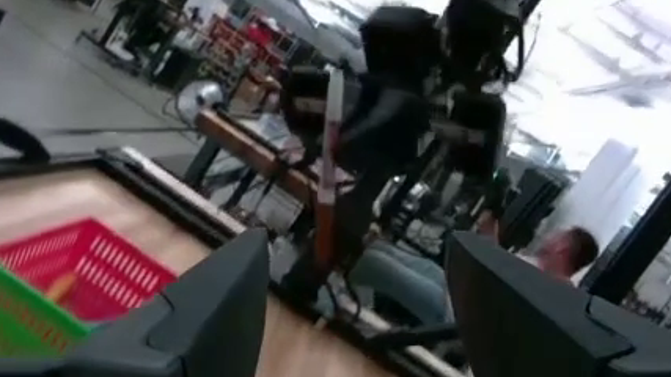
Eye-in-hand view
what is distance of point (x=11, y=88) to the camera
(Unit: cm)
It's 330.5cm away.
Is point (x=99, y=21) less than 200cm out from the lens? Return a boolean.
false
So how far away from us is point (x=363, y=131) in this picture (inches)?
Roughly 14.6in from the viewpoint.
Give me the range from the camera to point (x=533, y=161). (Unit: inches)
Its depth is about 173.3in.
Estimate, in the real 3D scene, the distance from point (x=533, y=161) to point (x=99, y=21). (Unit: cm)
About 430.4cm apart.
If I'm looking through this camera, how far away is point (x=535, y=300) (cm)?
Looks like 7.5cm.
